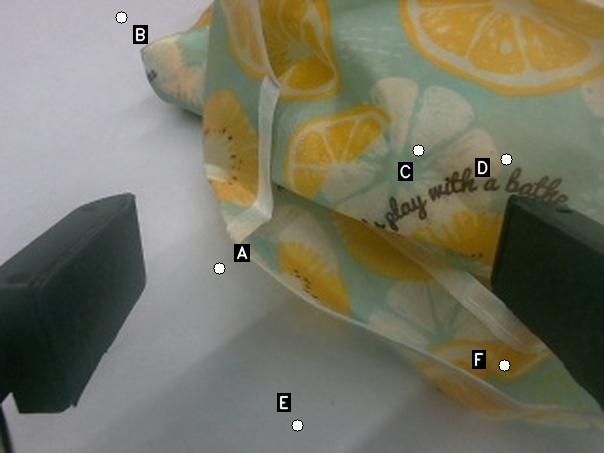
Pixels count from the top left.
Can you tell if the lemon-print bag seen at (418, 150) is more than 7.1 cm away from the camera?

yes

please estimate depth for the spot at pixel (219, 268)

13.1 cm

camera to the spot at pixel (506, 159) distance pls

9.0 cm

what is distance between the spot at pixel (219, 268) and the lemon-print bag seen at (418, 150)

7.2 cm

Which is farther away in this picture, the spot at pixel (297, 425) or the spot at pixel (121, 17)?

the spot at pixel (121, 17)

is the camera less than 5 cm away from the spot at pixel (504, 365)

no

